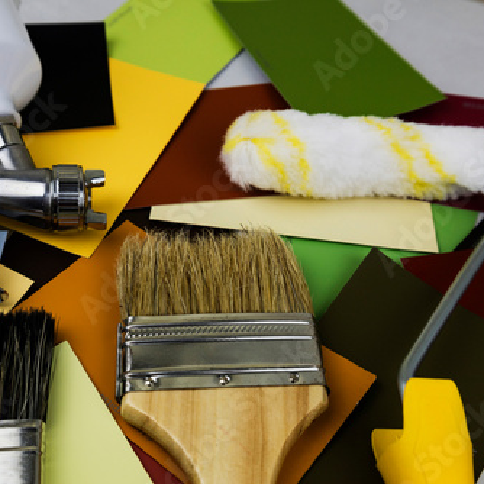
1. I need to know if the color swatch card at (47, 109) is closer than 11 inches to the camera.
Nope.
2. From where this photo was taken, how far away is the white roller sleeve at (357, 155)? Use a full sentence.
In camera coordinates, the white roller sleeve at (357, 155) has a depth of 38.5 centimeters.
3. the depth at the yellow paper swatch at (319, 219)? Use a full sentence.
The z-distance from the camera to the yellow paper swatch at (319, 219) is 39.1 centimeters.
